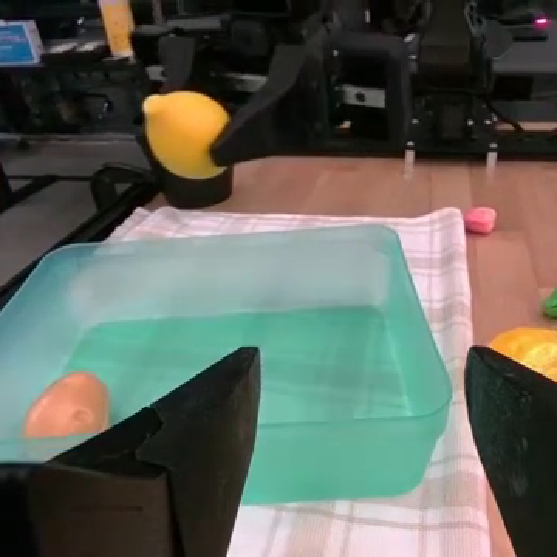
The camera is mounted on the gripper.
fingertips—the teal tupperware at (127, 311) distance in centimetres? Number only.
33
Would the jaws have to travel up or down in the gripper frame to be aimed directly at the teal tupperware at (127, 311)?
down
